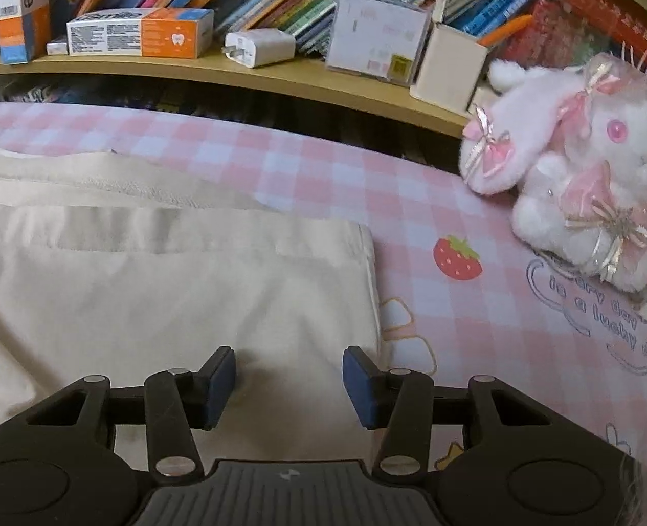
Prompt: Does this frame include the cream garment? True or false?
Response: True.

Prompt: Which sits in front relative to the camera, the surface at (76, 276) or the surface at (574, 210)?
Response: The surface at (76, 276).

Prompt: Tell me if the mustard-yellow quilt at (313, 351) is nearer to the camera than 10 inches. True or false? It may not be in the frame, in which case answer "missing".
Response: missing

